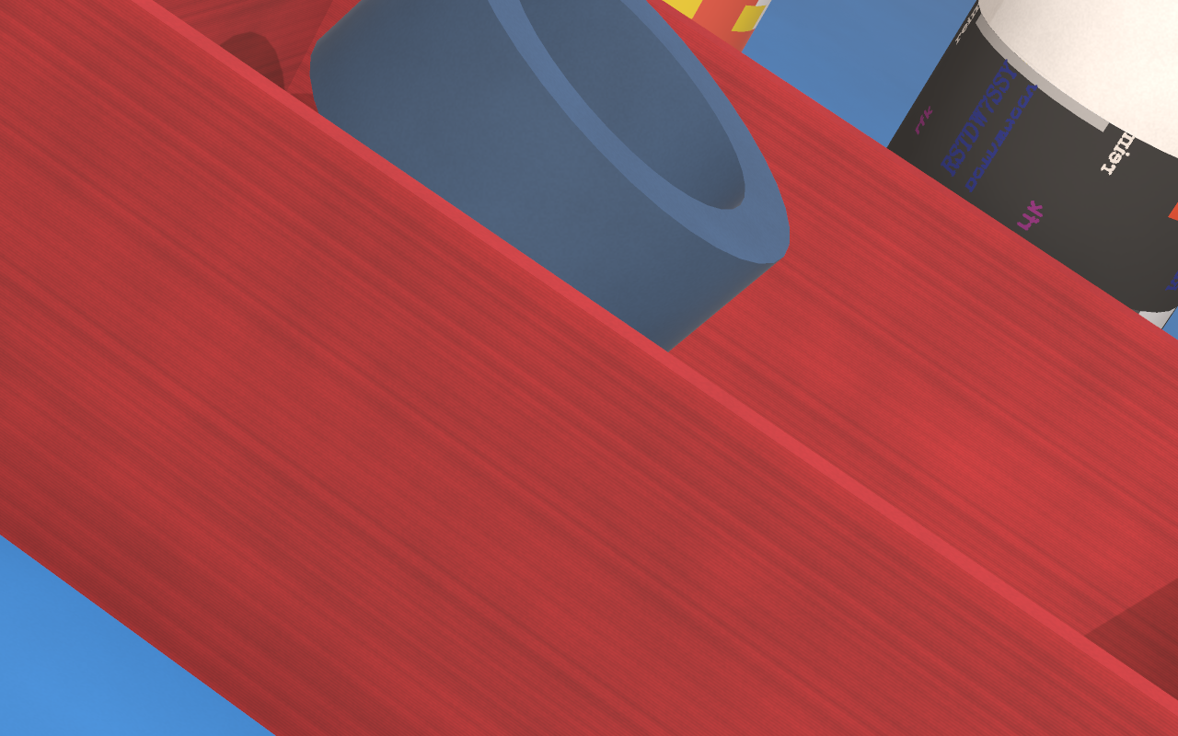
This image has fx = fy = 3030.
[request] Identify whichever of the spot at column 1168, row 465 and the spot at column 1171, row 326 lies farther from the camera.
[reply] the spot at column 1171, row 326
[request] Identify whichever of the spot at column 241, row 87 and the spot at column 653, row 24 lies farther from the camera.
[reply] the spot at column 653, row 24
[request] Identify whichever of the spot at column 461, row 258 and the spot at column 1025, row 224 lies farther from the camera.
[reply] the spot at column 1025, row 224
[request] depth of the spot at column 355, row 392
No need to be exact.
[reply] 612 mm
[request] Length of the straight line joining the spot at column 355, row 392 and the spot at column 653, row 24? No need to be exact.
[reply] 152 mm
